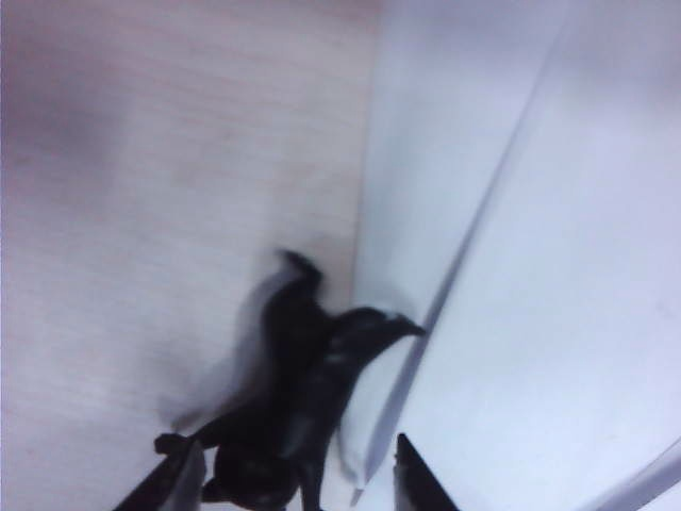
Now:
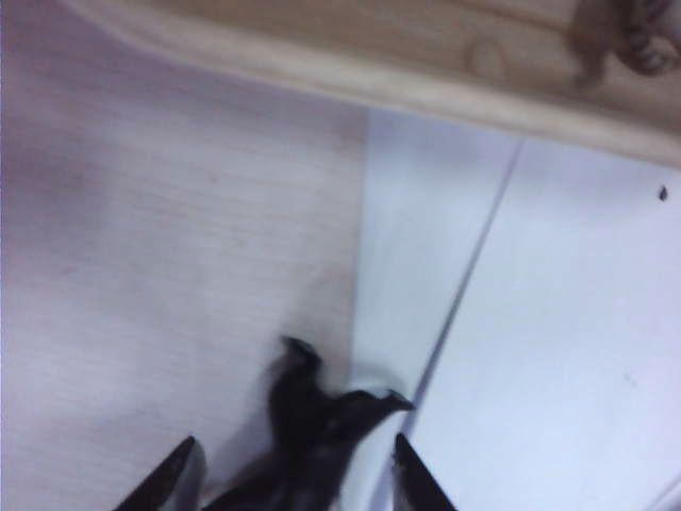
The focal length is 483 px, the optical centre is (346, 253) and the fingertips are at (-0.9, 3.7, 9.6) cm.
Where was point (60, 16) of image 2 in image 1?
out of view
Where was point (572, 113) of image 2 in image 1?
out of view
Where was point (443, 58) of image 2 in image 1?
out of view
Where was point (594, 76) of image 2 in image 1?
out of view
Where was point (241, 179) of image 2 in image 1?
[235, 54]
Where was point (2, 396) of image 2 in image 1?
out of view
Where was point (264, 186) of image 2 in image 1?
[261, 64]
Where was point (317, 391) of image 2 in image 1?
[317, 309]
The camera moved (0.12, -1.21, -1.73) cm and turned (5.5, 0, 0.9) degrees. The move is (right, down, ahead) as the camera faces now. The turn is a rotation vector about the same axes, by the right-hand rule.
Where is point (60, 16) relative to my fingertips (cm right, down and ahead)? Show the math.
Same point in image 1: out of view, so can't triangulate
Depth ≈ 10.6 cm
Right of the camera = (x − centre x) × depth / focal length = (60 − 346) × 10.6 / 483 = -6.3 cm
Down from the camera = (y − centre y) × depth / focal length = (16 − 253) × 10.6 / 483 = -5.2 cm
From the fingertips = (right, down, depth) − fingertips = (-6.3, -5.2, 10.6) − (-0.9, 3.7, 9.6) = (-5.4, -8.9, 1.0) cm
Is that point where the fingertips would close? no
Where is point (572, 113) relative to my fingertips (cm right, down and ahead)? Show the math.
Same point in image 1: out of view, so can't triangulate
Depth ≈ 8.0 cm
Right of the camera = (x − centre x) × depth / focal length = (572 − 346) × 8.0 / 483 = 3.7 cm
Down from the camera = (y − centre y) × depth / focal length = (113 − 253) × 8.0 / 483 = -2.3 cm
From the fingertips = (right, down, depth) − fingertips = (3.7, -2.3, 8.0) − (-0.9, 3.7, 9.6) = (4.6, -6.0, -1.6) cm
Is that point where the fingertips would close? no
